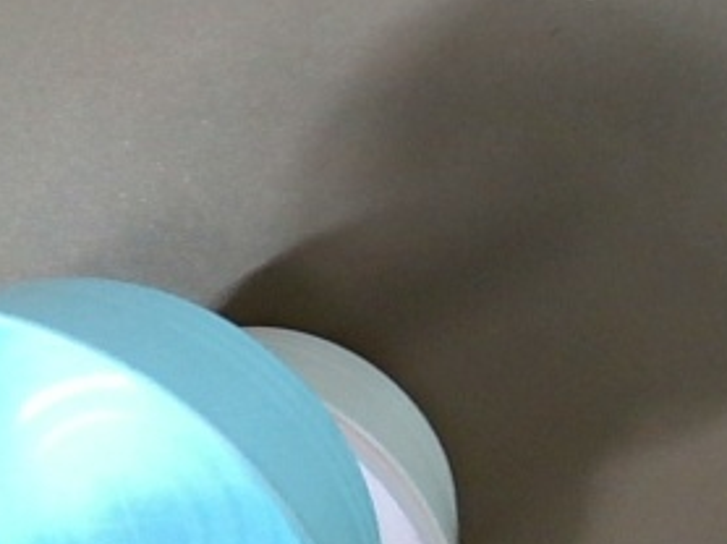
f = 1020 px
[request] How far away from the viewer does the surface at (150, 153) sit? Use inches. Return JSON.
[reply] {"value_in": 10.6}
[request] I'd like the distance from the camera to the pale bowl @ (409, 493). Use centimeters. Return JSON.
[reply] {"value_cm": 23.5}
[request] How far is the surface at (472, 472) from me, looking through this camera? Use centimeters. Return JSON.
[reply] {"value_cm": 27.1}
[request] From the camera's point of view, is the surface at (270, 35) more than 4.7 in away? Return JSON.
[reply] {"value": true}
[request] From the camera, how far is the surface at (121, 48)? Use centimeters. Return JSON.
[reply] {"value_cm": 26.2}
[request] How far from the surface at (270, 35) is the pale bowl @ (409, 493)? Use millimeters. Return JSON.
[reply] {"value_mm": 115}
